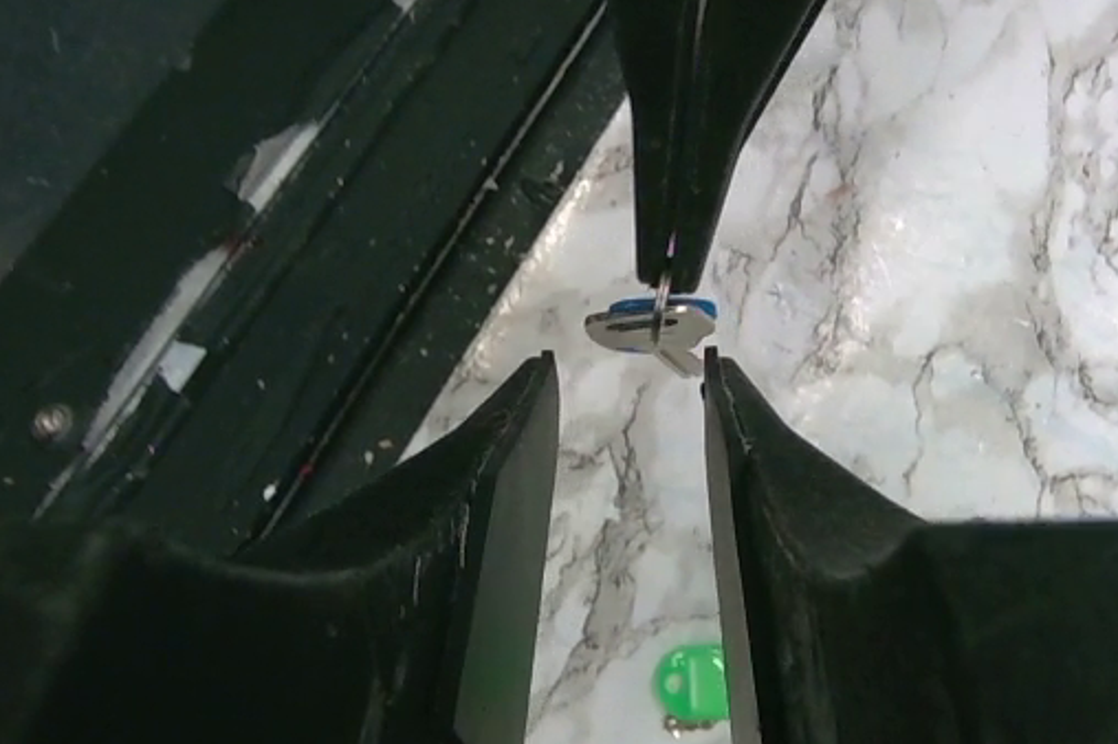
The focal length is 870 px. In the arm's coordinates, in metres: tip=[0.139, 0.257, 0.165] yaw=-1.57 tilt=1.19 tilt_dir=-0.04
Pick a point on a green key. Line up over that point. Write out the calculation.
Green key: at (692, 690)
Going straight down, the gripper lands at: (608, 464)
Offset right in the picture ≈ 0.027 m
Offset up in the picture ≈ -0.070 m
Picture right, in the arm's axes = (cos(yaw), sin(yaw)) = (cos(-1.57), sin(-1.57)) = (0.001, -1.000)
Picture up, in the arm's axes = (-sin(yaw), cos(yaw)) = (1.000, 0.001)
Move = offset right × picture right + offset up × picture up = 0.027 × (0.001, -1.000) + (-0.070) × (1.000, 0.001) = (-0.070, -0.027) m
Target = tip + move = (0.139, 0.257) + (-0.070, -0.027) = (0.069, 0.230) m
Distance to move = √((-0.070)² + (-0.027)²) = 0.075 m
Lined up to begin with (within 0.02 m)? 0.075 ≥ 0.02, so no
